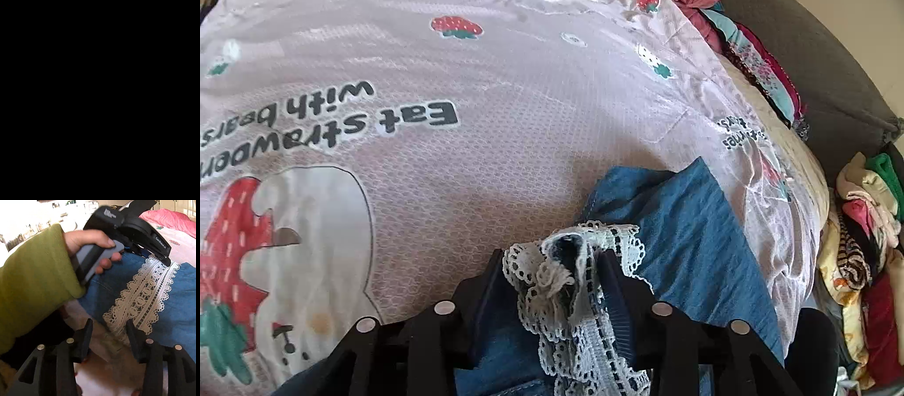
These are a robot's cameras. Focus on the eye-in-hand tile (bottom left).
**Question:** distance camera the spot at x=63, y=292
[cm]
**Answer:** 12.8 cm

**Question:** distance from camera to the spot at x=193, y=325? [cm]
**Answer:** 9.0 cm

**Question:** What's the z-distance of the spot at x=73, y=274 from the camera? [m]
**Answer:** 0.119 m

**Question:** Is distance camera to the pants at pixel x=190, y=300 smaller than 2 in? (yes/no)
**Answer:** no

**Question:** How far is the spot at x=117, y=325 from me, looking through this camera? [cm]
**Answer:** 12.4 cm

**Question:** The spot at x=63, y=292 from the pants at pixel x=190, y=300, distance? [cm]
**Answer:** 19.7 cm

